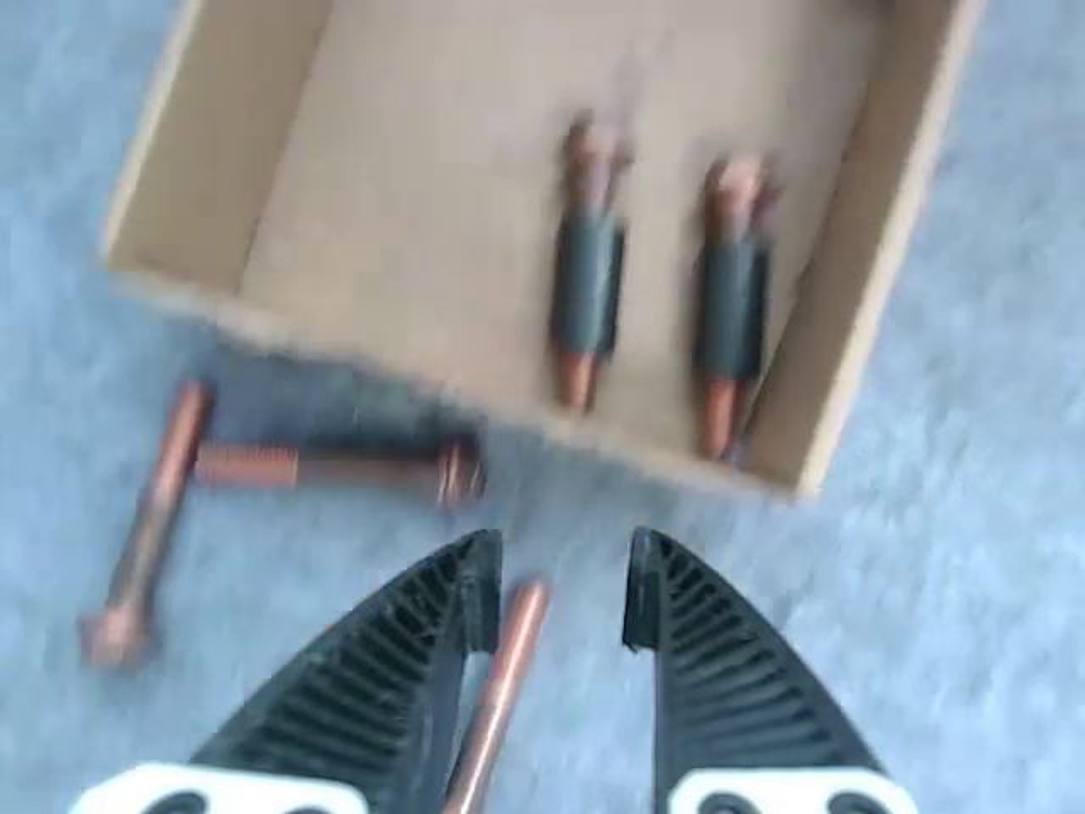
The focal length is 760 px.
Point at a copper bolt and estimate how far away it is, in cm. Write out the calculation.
Location: (114, 635)
Endpoints: (100, 665), (203, 425)
Size in the image = sqrt((203 - 100)^2 + (665 - 425)^2) = 261 px
Physical size ≈ 6.4 cm
Distance from the camera = focal length * physical size / size in the image = 760 * 6.4 / 261 = 18.6 cm
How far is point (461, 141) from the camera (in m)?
0.205
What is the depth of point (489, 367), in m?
0.203
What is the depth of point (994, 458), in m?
0.201
